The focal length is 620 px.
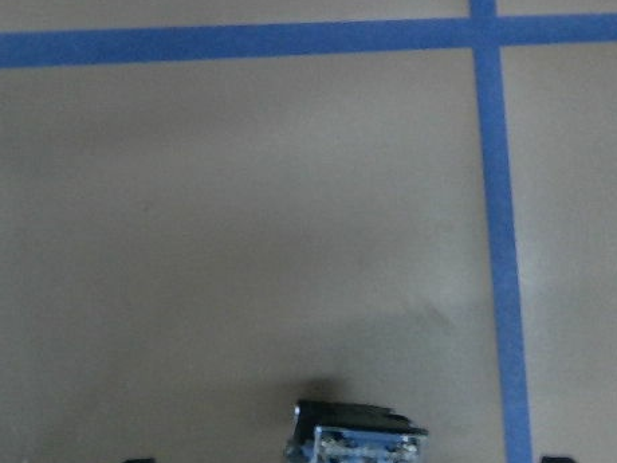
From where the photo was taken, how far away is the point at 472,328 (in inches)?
8.24

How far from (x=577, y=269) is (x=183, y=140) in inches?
5.58

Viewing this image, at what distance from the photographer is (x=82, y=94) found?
0.592ft

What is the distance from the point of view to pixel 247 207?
0.629 ft

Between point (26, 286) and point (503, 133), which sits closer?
point (26, 286)

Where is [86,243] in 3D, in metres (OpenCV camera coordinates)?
(-0.065, 0.004, 0.180)

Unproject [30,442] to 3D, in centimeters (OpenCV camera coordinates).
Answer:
(-8.0, 6.0, 17.6)

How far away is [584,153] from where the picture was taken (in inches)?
8.57

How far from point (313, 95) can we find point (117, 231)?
0.073 m

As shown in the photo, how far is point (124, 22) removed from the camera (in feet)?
0.600

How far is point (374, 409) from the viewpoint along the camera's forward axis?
19.6 centimetres

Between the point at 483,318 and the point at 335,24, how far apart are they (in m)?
0.108

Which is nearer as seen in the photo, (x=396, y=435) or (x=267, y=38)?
(x=396, y=435)

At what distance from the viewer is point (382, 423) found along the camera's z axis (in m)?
0.179

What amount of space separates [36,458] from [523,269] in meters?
0.165

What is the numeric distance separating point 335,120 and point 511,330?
0.307ft

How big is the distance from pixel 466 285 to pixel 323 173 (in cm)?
6.1

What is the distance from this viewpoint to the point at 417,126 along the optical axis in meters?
0.204

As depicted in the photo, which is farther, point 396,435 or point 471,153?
point 471,153

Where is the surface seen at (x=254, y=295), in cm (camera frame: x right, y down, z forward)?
(-1.7, 2.0, 19.2)

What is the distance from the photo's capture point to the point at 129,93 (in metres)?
0.183
